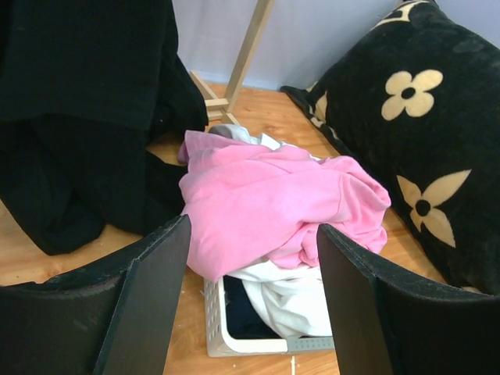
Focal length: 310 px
Query: What is the lateral distance, with direction, from the gripper tips to the basket located at (215, 332) (mm)? A rough figure will do.
Result: left 39
Query: From fingertips to the pink garment located at (266, 203), what's the distance (mm)? A rough figure will do. Leave out the unit.
Result: 136
